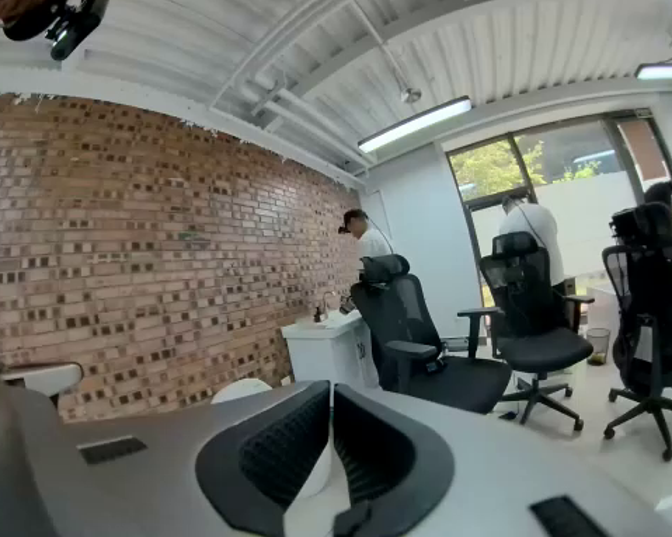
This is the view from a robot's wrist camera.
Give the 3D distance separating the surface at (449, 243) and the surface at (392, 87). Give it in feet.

6.2 feet.

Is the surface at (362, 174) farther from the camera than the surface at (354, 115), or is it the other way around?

The surface at (362, 174).

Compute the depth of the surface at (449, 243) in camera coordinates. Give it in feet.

8.0 feet.

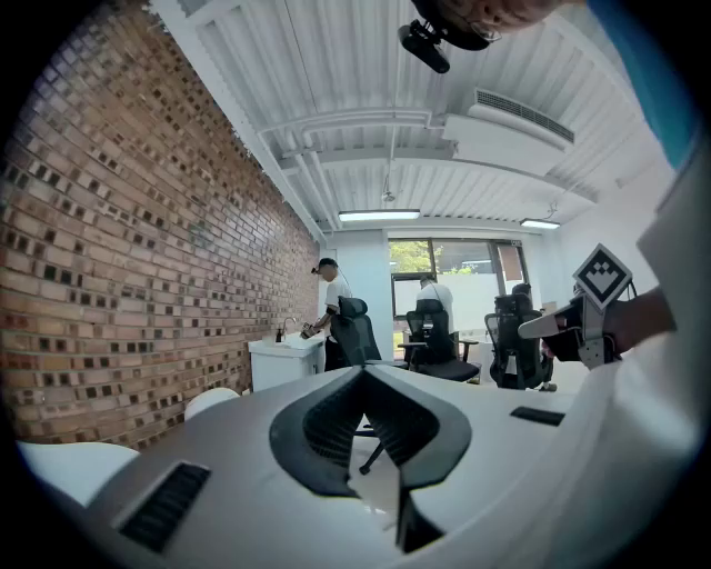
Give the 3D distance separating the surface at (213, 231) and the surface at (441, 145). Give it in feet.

7.9 feet.

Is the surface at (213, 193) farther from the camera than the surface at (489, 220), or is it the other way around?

The surface at (489, 220).

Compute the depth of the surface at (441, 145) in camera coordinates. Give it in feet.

5.1 feet.

